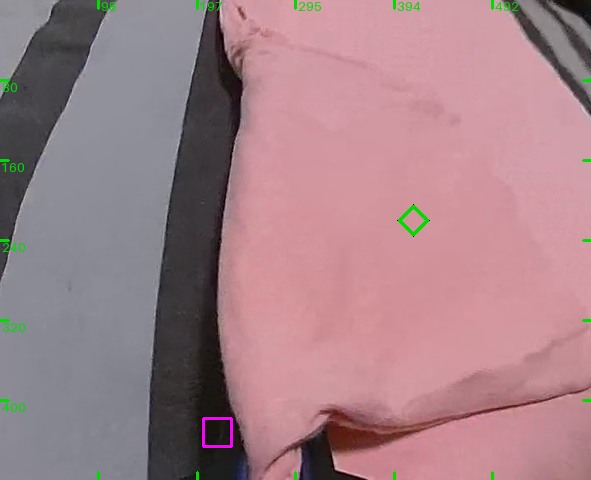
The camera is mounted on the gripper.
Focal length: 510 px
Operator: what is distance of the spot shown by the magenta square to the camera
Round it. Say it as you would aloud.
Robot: Fifteen centimetres.
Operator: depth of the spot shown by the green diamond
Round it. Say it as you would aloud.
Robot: Twenty-one centimetres.
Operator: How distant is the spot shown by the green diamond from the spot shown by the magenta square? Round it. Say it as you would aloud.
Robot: Twelve centimetres.
